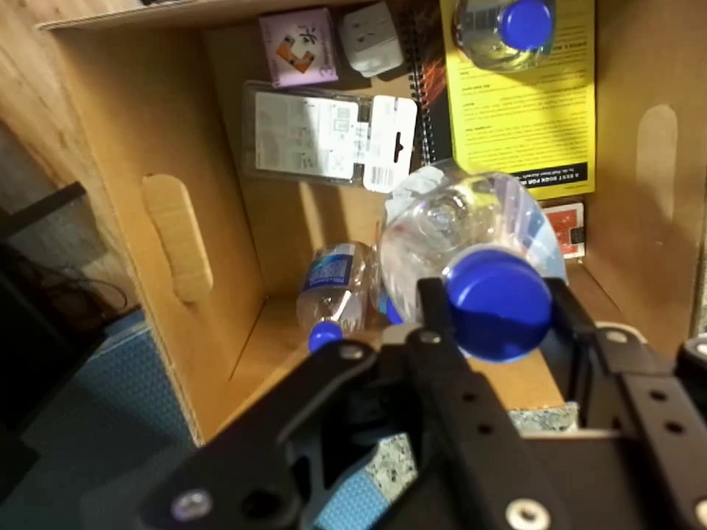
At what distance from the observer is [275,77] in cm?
50.4

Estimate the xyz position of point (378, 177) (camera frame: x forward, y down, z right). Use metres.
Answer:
(0.577, -0.093, 0.028)

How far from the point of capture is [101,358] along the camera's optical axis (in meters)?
1.757

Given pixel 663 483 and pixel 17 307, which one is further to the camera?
pixel 17 307

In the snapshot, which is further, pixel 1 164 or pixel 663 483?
pixel 1 164

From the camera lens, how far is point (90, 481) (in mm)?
1982

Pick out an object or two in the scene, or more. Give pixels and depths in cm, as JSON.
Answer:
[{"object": "yellow book", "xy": [519, 124], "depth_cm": 52.5}]

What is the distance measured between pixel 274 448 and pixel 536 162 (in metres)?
0.508

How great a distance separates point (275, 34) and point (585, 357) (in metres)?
0.445

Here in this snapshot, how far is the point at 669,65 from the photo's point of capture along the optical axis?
1.161 ft

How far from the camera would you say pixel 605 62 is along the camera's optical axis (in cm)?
47.5

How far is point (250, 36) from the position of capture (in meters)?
0.545

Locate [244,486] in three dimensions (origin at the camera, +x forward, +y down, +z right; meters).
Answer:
(0.085, 0.034, -0.017)

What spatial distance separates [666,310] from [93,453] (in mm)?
1989

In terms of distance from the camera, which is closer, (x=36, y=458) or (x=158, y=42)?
(x=158, y=42)

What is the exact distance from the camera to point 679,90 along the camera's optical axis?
346 millimetres

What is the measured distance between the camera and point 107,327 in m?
1.712

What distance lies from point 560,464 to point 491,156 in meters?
0.486
